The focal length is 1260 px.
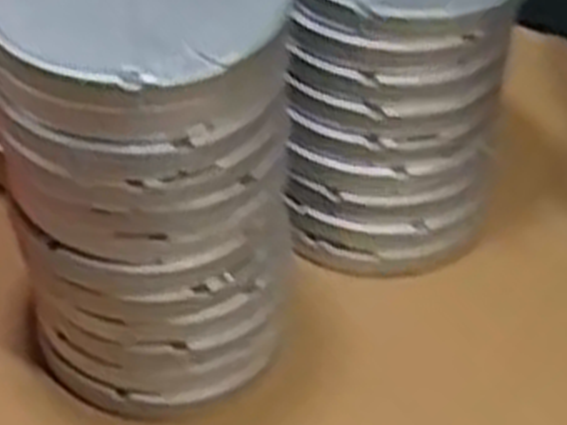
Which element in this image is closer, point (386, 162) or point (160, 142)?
point (160, 142)

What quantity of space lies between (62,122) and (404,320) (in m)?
0.26

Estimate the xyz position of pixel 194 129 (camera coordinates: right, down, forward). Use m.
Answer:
(-0.038, -0.035, 0.534)

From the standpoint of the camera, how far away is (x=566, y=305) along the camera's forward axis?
0.73 metres

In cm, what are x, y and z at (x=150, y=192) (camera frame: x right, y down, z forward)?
(-5.8, -0.9, 54.6)

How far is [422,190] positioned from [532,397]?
0.407 ft

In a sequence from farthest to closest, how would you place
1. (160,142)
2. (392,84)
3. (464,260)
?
(464,260), (392,84), (160,142)

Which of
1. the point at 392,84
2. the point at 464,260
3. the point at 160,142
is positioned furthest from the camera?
the point at 464,260

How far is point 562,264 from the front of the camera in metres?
0.75

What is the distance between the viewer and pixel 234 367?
645 mm

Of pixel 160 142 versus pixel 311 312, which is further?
pixel 311 312

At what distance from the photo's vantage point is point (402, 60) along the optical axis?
0.66 m

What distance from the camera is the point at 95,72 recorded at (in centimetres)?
50.8

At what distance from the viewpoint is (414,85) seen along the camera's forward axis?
0.67 metres

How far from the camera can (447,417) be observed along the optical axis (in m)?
0.67

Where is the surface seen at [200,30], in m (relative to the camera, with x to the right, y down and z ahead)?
(-0.034, -0.075, 0.520)

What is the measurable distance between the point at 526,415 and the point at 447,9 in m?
0.21

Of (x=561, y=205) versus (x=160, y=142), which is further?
(x=561, y=205)

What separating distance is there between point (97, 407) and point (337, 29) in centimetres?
23.3

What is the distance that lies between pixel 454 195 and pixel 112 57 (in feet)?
0.90

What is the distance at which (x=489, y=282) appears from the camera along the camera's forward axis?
73.2 centimetres

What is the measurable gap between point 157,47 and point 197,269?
129 millimetres

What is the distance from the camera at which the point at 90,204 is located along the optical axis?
556 millimetres
